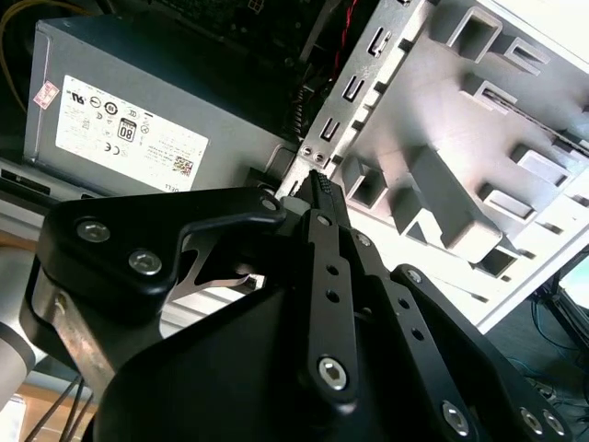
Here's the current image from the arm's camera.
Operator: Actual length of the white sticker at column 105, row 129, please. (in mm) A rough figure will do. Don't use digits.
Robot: Seventy-seven millimetres.
